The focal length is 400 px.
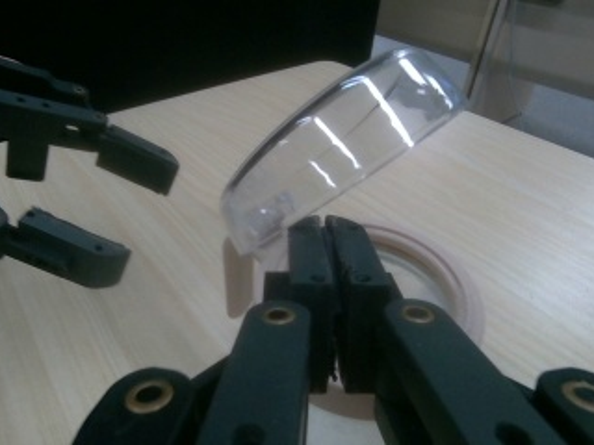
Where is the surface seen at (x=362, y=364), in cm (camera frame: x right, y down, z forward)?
(1.2, 2.7, 7.7)

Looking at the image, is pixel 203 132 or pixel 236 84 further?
pixel 236 84

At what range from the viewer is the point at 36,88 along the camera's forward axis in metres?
0.201

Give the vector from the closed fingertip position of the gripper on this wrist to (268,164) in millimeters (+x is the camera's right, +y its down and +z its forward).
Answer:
(-14, -23, 1)

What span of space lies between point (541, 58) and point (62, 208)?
162.2 cm

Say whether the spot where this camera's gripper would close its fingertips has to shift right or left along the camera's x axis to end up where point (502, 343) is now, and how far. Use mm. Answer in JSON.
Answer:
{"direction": "right", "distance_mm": 113}

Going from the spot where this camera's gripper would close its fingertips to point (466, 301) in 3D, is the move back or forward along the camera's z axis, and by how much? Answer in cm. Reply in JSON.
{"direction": "forward", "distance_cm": 2.3}

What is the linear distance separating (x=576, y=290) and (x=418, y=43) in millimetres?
1689

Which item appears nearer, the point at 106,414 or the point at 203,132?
the point at 106,414

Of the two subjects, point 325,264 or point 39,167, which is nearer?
point 325,264

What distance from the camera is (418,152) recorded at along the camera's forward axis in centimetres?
40.4

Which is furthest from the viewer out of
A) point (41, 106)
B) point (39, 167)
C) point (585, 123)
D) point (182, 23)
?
point (585, 123)

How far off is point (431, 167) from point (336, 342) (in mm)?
330

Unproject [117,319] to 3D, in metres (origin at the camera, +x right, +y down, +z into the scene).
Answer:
(-0.107, 0.058, 0.237)

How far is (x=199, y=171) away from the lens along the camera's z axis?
0.365 metres

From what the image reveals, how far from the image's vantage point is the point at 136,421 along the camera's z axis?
0.164ft

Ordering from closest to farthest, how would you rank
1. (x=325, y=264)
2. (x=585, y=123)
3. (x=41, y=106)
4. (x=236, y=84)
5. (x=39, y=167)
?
(x=325, y=264) < (x=41, y=106) < (x=39, y=167) < (x=236, y=84) < (x=585, y=123)

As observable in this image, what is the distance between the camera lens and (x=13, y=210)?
313mm

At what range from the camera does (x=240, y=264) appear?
181 millimetres

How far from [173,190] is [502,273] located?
0.260m

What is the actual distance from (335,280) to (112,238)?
25.1 cm

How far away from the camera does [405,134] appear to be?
0.318 ft

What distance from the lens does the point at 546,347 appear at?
0.234 metres

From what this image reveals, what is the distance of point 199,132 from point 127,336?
0.250m

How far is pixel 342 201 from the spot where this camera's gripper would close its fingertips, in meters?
0.229

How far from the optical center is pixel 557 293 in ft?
0.873

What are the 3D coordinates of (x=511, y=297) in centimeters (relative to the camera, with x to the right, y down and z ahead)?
(13.8, 4.8, 26.2)
